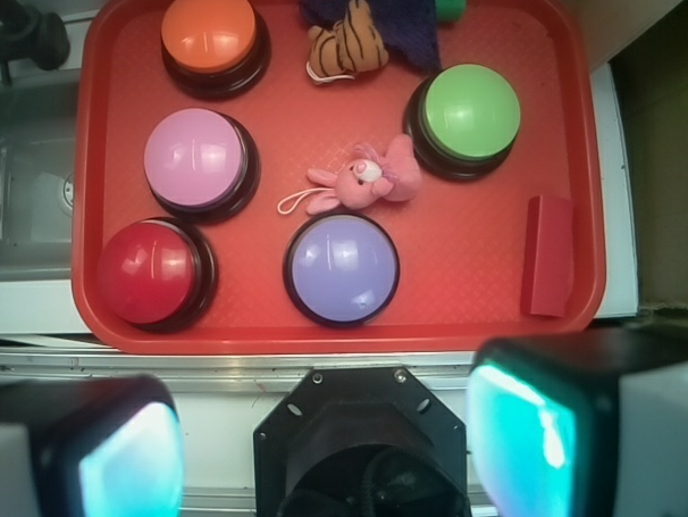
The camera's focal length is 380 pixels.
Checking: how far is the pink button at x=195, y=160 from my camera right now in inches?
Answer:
Estimated at 10.2 in.
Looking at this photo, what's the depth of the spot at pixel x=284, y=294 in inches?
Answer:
11.4 in or so.
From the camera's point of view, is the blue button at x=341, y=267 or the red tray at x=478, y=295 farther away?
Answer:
The red tray, it's more distant.
